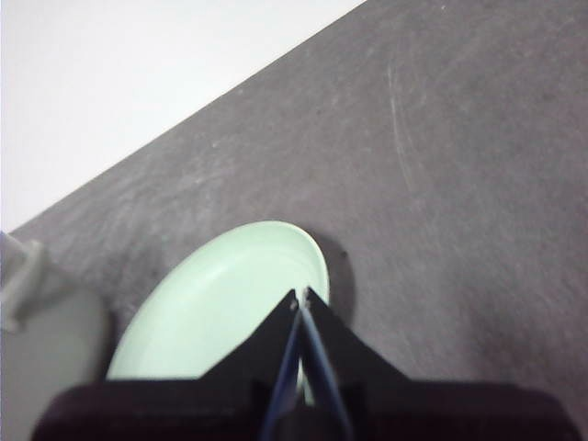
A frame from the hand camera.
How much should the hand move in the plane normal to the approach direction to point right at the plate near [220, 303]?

Left by 6.7 cm and down by 12.1 cm

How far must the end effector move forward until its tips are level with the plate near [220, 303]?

Around 18.5 cm

